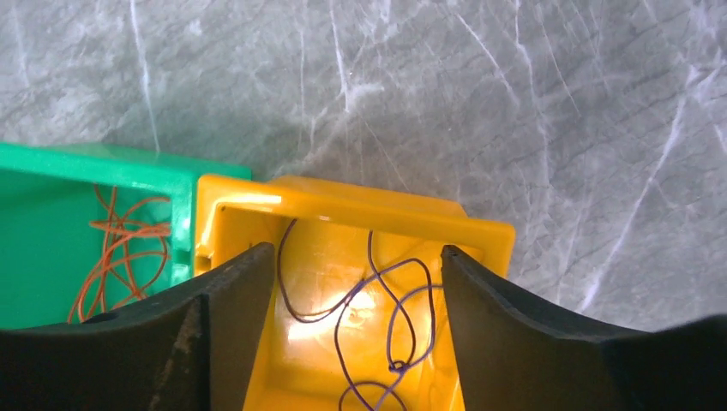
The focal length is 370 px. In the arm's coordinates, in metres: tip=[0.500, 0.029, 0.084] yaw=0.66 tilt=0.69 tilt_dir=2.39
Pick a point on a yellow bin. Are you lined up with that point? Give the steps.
Yellow bin: pixel (410, 218)
Where the gripper would land if lowered vertically: (377, 213)
Error right in the image ≈ 0.022 m
Error up in the image ≈ 0.016 m
Image right, in the arm's axes = (cos(yaw), sin(yaw)) = (cos(0.66), sin(0.66)) = (0.790, 0.613)
Image up, in the arm's axes = (-sin(yaw), cos(yaw)) = (-0.613, 0.790)
Move = error right * image right + error up * image up = 0.022 * (0.790, 0.613) + 0.016 * (-0.613, 0.790) = (0.008, 0.026) m
New position = tip + move = (0.500, 0.029) + (0.008, 0.026) = (0.508, 0.055) m
Length of the move = sqrt(0.008^2 + 0.026^2) = 0.027 m
Lined up (within 0.02 m)? 0.027 >= 0.02, so no
